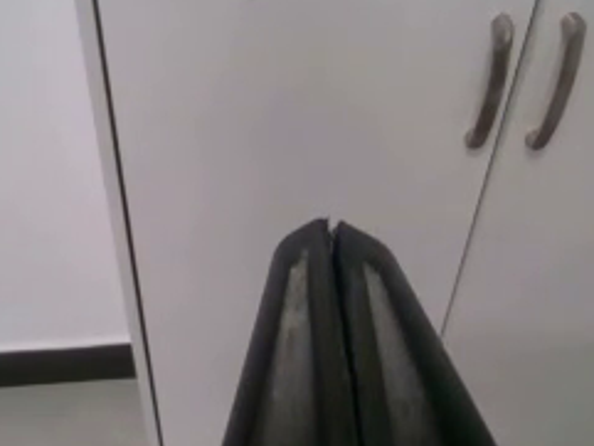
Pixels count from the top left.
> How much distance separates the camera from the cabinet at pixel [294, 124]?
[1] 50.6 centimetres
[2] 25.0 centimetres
[1]
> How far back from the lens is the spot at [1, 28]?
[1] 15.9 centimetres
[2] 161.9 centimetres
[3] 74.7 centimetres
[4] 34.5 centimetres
[3]
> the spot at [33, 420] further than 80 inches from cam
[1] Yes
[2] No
[2]
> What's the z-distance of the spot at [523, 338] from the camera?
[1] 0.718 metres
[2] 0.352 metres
[1]
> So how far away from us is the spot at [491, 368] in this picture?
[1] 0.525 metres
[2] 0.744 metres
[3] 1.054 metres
[2]
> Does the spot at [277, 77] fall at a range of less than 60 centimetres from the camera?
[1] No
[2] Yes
[2]
